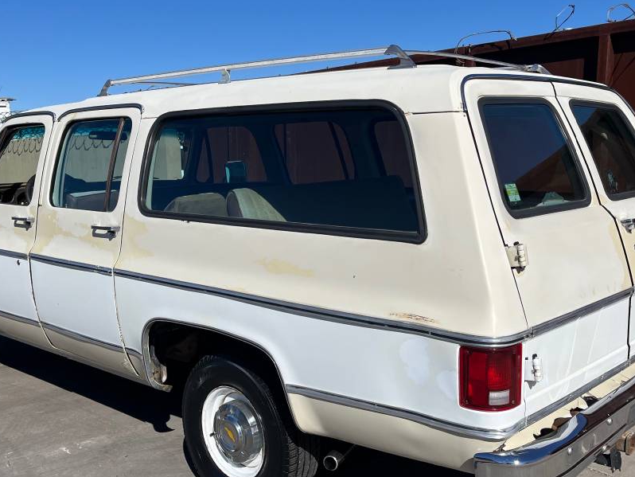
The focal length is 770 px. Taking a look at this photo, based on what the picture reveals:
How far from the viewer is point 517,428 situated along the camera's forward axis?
8.90ft

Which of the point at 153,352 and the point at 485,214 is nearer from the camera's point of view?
the point at 485,214

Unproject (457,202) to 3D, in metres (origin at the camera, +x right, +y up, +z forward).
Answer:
(0.50, 0.13, 2.75)

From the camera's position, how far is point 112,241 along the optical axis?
4.04 meters

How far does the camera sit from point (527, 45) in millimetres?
6481

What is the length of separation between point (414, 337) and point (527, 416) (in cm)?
50

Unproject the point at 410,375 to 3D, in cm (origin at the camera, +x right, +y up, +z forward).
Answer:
(34, -50, 278)

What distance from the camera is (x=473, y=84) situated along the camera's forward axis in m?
3.00

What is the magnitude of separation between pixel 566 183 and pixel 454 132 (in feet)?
3.12

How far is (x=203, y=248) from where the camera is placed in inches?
140

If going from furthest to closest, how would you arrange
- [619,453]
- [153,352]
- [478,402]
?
[153,352] > [619,453] > [478,402]

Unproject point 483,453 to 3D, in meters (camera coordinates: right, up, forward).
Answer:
(0.59, -0.76, 2.68)

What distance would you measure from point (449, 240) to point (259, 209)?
3.75ft

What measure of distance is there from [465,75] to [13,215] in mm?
3062

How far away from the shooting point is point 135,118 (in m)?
4.07

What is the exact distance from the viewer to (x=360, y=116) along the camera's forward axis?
11.2 feet

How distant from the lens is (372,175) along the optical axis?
4161 mm

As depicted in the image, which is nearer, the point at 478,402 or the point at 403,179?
the point at 478,402

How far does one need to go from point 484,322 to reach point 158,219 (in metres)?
1.84

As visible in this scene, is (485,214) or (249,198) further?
(249,198)

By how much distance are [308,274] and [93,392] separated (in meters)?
3.13

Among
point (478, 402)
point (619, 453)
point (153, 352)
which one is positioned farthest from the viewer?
point (153, 352)

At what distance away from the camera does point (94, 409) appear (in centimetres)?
524
